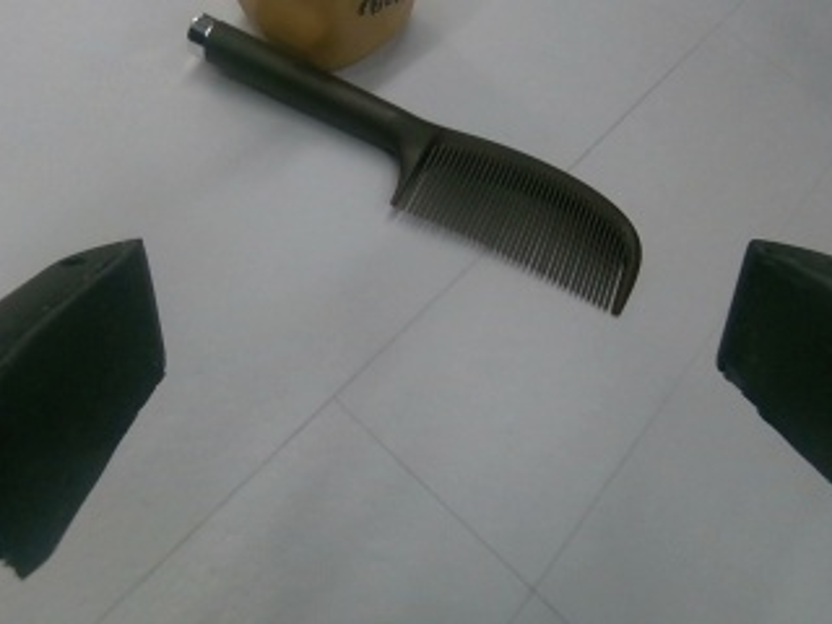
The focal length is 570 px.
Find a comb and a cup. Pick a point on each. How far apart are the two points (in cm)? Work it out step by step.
Comb: at (466, 162), depth ≈ 24.4 cm
Cup: at (326, 27), depth ≈ 23.7 cm
Difference in the image plane ≈ 8.1 cm
Depth difference = 24.4 - 23.7 = 0.7 cm
Straight-line distance = √(difference in the image plane² + depth difference²) = √(8.1² + 0.7²) = 8.1 cm
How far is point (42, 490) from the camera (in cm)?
6.3
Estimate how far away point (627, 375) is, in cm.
22.2
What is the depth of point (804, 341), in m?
0.073
